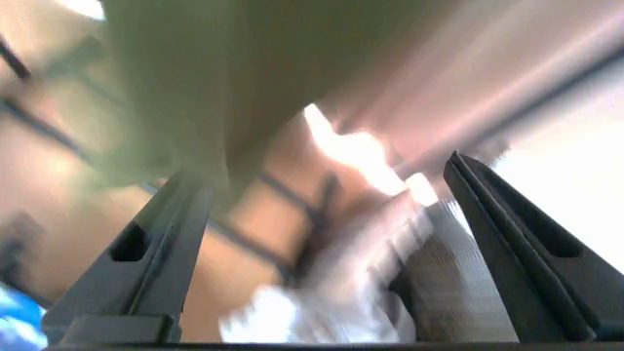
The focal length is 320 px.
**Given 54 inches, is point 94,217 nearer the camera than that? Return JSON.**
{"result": true}

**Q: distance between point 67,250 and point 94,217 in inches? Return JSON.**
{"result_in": 2.8}

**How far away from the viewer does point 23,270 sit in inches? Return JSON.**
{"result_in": 21.5}

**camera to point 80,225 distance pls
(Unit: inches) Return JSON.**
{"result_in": 23.5}

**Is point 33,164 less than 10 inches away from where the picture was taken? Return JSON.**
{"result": false}

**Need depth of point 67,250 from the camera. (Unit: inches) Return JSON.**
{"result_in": 22.9}

